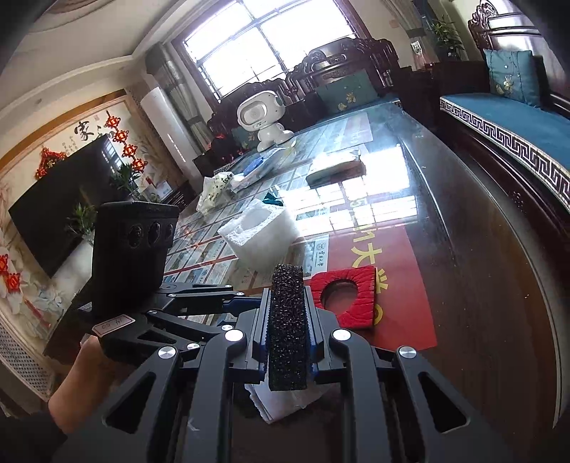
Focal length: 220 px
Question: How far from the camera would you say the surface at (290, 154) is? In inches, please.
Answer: 29.0 in

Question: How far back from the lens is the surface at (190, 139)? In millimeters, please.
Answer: 2341 mm

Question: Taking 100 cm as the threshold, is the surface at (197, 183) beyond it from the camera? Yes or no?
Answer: yes

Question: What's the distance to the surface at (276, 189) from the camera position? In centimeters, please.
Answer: 50.8 cm

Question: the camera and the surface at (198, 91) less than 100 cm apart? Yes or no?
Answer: no

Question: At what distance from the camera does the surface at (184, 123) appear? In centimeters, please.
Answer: 227.5 cm

